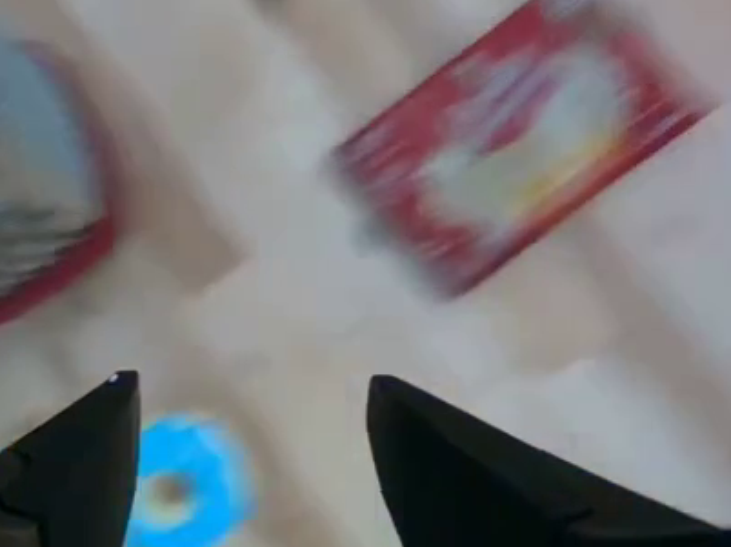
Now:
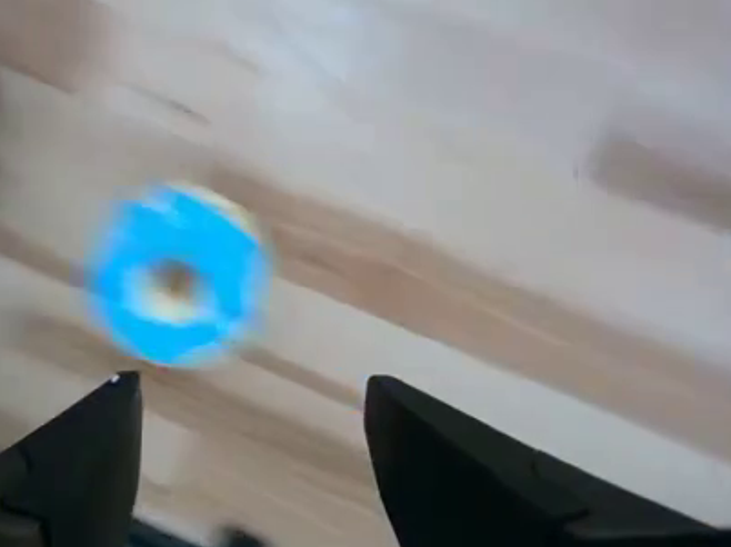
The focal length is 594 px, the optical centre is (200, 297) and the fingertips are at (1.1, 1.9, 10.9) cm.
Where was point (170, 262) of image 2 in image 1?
[173, 472]
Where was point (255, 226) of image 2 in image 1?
[246, 465]
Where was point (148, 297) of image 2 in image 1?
[146, 503]
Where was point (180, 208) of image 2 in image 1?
[197, 437]
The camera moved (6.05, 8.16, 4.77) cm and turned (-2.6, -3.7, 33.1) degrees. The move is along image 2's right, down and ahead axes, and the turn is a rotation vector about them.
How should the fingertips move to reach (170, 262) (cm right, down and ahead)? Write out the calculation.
Match in image 1: (173, 472)
Lens distortion: small
With the camera's turn undone = (173, 472) rotated by (2.6, 3.7, -33.1) degrees = (301, 421)
Shift in y = 421 - 262 = 159 px
Pixels from centre = 421 - 297 = 124 px
Depth = (focal length * move down - pixels from centre * move ahead) / shift = (594 * 8.16 - 124 * 4.77) / 159 = (4847.04 - 591.48) / 159 = 4255.56 / 159 = 26.8 cm
Right of the camera = (x - centre x) * depth / focal length = (170 - 200) * 26.8 / 594 = -1.4 cm
Down from the camera = (y - centre y) * depth / focal length = (262 - 297) * 26.8 / 594 = -1.6 cm
From the fingertips = (right, down, depth) - fingertips = (-1.4, -1.6, 26.8) - (1.1, 1.9, 10.9) = (-2.5, -3.5, 15.9) cm
If I closed now, would that point be between the fingertips? no
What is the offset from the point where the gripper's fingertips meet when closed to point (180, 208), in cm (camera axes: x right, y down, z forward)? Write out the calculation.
Match in image 1: (197, 437)
Lens distortion: small
With the camera's turn undone = (197, 437) rotated by (2.6, 3.7, -33.1) degrees = (302, 379)
Shift in y = 379 - 208 = 171 px
Pixels from centre = 379 - 297 = 82 px
Depth = (focal length * move down - pixels from centre * move ahead) / shift = (594 * 8.16 - 82 * 4.77) / 171 = (4847.04 - 391.14) / 171 = 4455.9 / 171 = 26.1 cm
Right of the camera = (x - centre x) * depth / focal length = (180 - 200) * 26.1 / 594 = -0.9 cm
Down from the camera = (y - centre y) * depth / focal length = (208 - 297) * 26.1 / 594 = -3.9 cm
From the fingertips = (right, down, depth) - fingertips = (-0.9, -3.9, 26.1) - (1.1, 1.9, 10.9) = (-2.0, -5.8, 15.2) cm
If I closed now, would that point be between the fingertips? no
